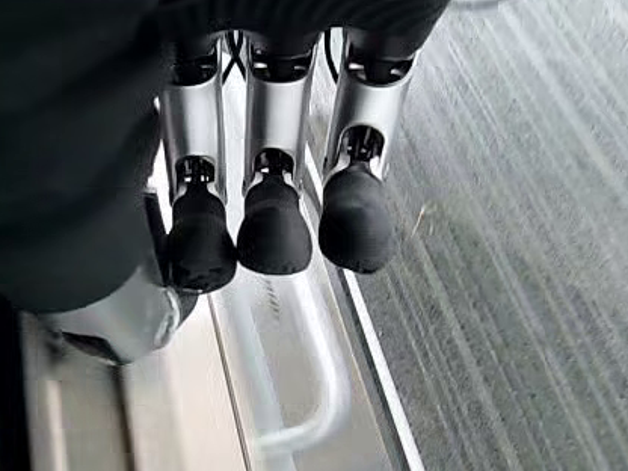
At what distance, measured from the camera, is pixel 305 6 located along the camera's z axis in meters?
0.07

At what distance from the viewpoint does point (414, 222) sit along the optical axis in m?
0.69

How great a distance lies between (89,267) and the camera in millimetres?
94

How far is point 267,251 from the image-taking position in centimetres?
10.3

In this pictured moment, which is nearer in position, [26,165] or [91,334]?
[26,165]

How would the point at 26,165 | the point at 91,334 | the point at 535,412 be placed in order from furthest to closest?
the point at 535,412 → the point at 91,334 → the point at 26,165

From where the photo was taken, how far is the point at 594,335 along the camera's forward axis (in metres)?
0.60

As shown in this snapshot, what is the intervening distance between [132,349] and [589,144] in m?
0.67

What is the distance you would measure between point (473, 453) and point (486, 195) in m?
0.32

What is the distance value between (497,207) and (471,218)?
0.107ft

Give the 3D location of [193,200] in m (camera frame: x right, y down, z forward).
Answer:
(-0.031, -0.009, 0.119)

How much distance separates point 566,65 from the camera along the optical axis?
0.69 m

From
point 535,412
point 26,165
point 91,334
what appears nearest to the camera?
point 26,165

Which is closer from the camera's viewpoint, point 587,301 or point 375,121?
point 375,121

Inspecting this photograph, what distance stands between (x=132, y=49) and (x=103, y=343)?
0.07 meters

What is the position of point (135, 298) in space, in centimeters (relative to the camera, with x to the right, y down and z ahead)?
(-4.4, 1.6, 11.2)

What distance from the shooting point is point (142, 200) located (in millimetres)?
100

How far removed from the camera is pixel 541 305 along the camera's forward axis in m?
0.62

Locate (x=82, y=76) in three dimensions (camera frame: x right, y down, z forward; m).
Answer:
(-0.033, -0.023, 0.064)

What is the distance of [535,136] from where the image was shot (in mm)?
674

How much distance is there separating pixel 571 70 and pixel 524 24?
0.09 meters
